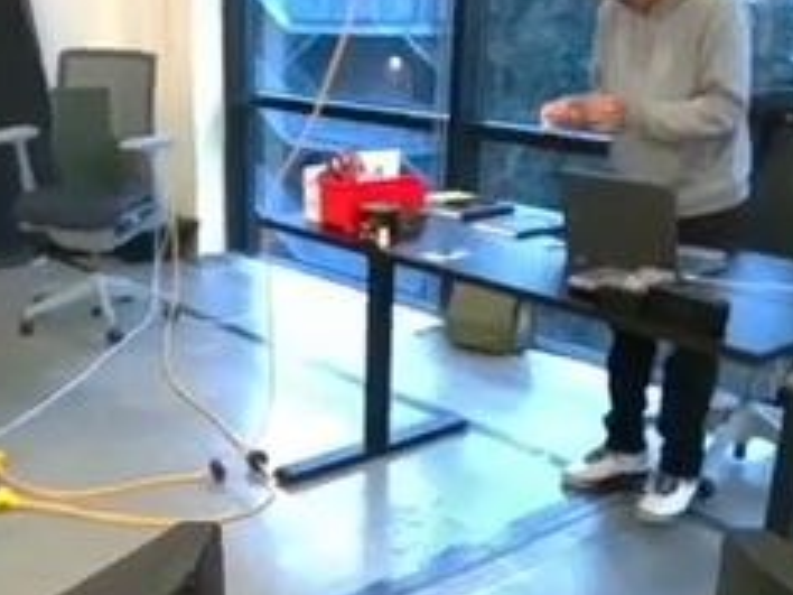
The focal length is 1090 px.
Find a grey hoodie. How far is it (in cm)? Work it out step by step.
Position in the image: (673, 52)
Opposite edges: (596, 84), (750, 84)
Apparent size = 750 - 596 = 154 px
Real size ≈ 37.8 cm
Distance = focal length * real size / apparent size = 1090 * 37.8 / 154 = 267.5 cm
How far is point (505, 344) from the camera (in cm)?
459.3
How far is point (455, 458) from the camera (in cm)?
352.9
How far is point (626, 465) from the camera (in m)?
3.344
